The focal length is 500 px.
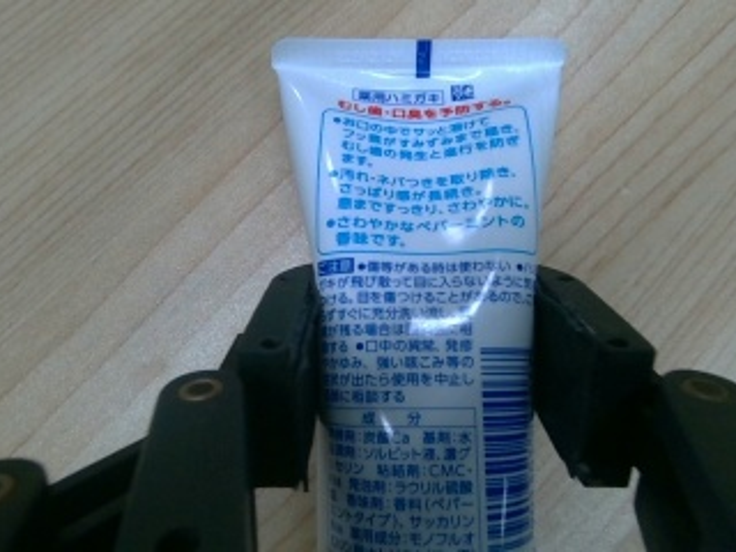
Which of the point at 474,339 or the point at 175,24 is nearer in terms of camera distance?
the point at 474,339

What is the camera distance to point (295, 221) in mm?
115

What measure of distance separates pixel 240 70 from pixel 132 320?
0.209 feet

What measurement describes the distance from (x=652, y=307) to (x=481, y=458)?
6.7 cm

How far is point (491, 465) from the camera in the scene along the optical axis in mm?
70

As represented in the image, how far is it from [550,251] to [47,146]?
121mm

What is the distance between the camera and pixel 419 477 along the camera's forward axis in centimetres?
6.9

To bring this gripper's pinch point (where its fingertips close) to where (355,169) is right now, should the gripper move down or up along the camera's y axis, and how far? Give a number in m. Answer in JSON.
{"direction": "up", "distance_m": 0.026}

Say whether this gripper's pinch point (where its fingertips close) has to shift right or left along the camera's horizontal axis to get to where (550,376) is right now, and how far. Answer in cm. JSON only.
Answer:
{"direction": "right", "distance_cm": 1.9}

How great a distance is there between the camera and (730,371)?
0.365 ft

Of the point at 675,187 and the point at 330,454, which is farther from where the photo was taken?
the point at 675,187

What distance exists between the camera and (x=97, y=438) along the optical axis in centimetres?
11.4

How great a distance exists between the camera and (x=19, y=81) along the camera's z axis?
119mm

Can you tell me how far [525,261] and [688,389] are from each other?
2.8 centimetres

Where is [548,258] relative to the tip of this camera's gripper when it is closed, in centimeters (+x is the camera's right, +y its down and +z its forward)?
(3.1, -1.1, 0.0)

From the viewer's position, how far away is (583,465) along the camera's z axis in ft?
0.237

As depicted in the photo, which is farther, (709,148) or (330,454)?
(709,148)

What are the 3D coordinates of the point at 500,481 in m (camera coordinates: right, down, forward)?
(0.019, 0.029, 0.070)

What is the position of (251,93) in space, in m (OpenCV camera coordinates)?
(-0.027, -0.043, 0.117)

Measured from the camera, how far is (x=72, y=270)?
0.116 m

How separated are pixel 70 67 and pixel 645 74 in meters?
0.135

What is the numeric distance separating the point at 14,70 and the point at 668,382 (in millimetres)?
150

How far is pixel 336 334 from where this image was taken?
7.7 centimetres

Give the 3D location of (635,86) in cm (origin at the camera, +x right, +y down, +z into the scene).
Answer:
(6.2, -4.4, 11.5)

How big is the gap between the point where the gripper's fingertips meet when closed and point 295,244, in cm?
3.0
